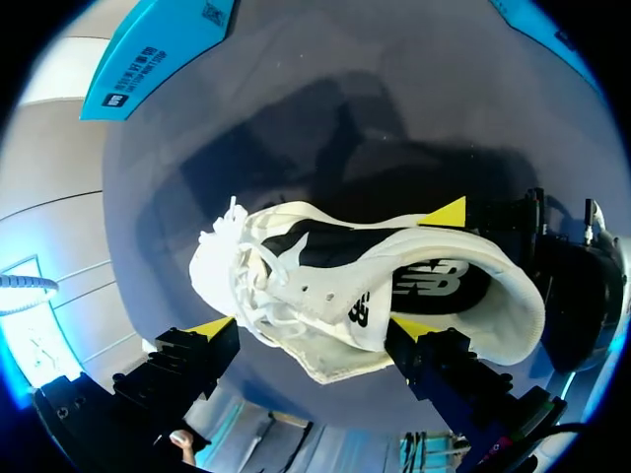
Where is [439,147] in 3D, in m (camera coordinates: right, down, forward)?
(0.107, -0.081, 0.142)

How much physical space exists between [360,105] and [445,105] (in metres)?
0.080

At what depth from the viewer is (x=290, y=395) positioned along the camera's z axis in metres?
0.272

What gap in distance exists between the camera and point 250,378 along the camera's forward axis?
0.292 metres

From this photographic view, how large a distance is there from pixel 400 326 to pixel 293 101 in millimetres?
207

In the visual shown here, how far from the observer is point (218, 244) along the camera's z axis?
0.157 metres

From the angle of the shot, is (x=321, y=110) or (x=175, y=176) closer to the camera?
(x=321, y=110)

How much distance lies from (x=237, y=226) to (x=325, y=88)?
0.151m

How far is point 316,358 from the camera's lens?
92mm

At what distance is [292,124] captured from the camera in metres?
0.178

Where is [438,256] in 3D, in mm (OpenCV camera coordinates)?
(61, 8, 89)

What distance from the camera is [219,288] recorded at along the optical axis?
6.68 inches

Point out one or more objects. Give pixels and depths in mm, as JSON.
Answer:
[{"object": "white shoe", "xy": [365, 290], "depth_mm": 88}]

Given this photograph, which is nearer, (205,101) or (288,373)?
(205,101)

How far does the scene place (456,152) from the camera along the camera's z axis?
13.7cm

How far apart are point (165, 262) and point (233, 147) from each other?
9.37 inches

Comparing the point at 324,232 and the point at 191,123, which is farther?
the point at 191,123

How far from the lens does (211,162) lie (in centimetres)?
21.7
